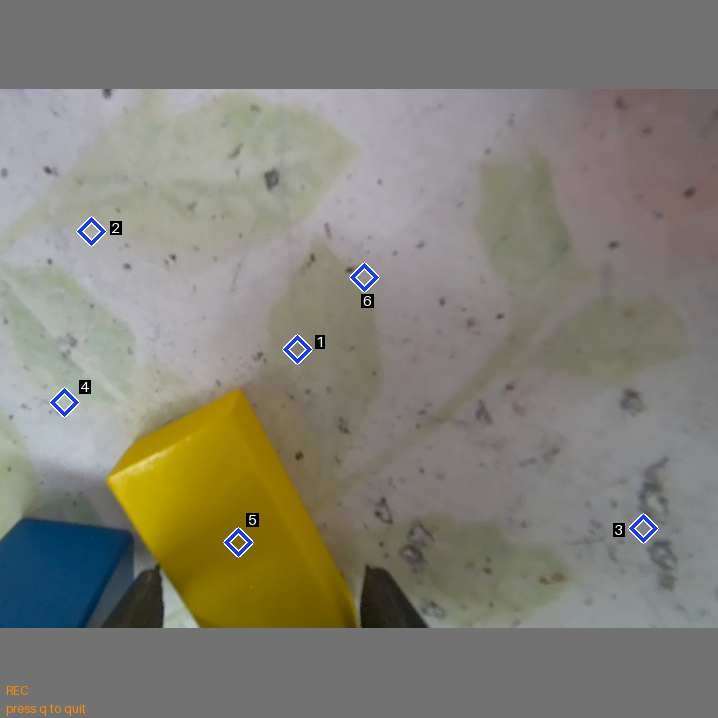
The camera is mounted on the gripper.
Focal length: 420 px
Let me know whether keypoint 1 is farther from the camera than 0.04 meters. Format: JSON {"answer": true}
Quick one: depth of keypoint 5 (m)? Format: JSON {"answer_m": 0.082}
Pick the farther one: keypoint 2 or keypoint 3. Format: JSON {"answer": "keypoint 3"}
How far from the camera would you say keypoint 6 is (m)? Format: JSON {"answer_m": 0.089}
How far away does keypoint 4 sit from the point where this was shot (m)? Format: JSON {"answer_m": 0.086}
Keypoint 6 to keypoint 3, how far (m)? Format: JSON {"answer_m": 0.082}
